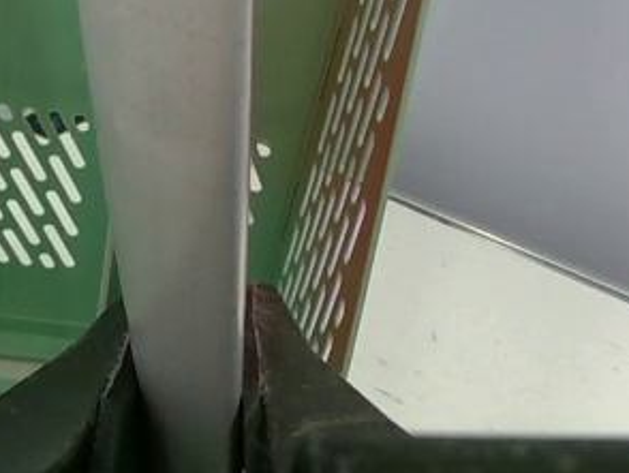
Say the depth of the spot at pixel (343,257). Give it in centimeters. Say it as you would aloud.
twenty-eight centimetres

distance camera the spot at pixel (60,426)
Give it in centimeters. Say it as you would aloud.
eight centimetres

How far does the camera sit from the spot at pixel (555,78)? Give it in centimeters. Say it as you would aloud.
sixty-one centimetres

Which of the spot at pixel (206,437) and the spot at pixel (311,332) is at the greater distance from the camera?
the spot at pixel (311,332)

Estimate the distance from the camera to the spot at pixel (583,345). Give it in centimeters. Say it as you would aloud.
fifty-four centimetres

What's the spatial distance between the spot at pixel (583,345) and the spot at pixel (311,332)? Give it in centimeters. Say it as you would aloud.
twenty-eight centimetres

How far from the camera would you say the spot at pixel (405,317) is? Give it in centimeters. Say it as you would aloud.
fifty-two centimetres

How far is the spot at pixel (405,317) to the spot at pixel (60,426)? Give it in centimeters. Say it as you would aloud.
forty-four centimetres

